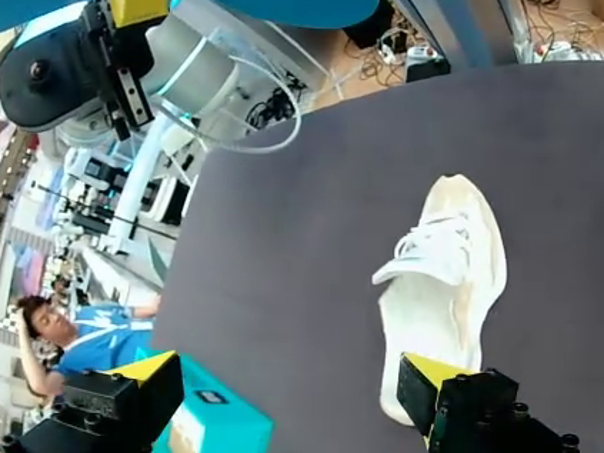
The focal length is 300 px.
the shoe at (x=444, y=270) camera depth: 20 cm
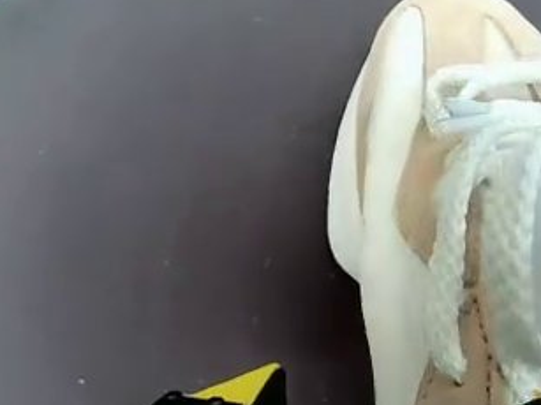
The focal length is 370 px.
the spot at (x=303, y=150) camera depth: 16 cm
